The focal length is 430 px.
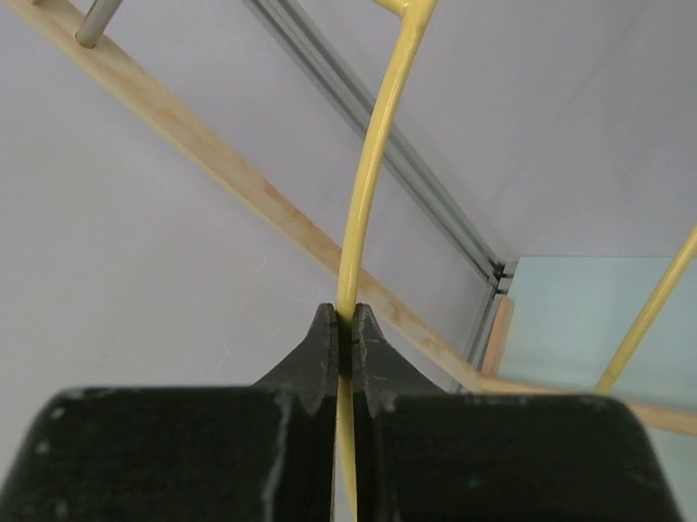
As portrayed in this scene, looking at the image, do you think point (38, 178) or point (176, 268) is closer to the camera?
point (38, 178)

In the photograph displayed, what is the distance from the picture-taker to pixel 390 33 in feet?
1.367

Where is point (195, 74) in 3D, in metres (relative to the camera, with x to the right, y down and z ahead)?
(-0.147, -0.178, 0.396)

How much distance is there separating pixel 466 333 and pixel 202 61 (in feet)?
1.727

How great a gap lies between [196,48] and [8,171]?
0.193 meters

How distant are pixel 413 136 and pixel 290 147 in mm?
162

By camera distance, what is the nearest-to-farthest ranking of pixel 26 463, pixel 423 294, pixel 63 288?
pixel 26 463 → pixel 63 288 → pixel 423 294

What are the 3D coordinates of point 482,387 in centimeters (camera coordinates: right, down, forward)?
(16.4, 15.5, 53.3)

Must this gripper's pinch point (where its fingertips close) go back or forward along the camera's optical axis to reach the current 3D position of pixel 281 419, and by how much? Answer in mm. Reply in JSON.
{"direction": "back", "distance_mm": 113}

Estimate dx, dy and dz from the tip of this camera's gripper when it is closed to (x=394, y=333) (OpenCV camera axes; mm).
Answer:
(59, 75, 423)

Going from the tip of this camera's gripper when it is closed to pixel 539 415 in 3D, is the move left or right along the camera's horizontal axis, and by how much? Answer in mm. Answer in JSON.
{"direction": "right", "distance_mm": 17}

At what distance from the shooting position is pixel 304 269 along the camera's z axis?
481 mm

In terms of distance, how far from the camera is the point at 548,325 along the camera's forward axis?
565mm

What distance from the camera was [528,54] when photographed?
0.373 meters

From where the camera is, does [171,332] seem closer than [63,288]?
No

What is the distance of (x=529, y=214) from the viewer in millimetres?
563

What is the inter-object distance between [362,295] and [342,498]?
11.12 inches

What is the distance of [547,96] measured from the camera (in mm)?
401

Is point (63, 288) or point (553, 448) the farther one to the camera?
point (63, 288)

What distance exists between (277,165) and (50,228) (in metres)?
0.214

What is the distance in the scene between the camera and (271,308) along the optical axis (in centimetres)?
45.4

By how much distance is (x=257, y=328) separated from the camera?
0.444m

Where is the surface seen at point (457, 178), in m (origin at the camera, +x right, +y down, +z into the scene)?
(0.141, -0.114, 0.565)

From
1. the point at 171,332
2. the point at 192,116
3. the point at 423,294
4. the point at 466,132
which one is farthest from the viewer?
the point at 423,294

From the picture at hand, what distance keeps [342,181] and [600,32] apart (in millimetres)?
287

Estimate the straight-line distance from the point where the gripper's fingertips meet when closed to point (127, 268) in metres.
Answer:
0.285

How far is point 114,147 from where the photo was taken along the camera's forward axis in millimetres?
353
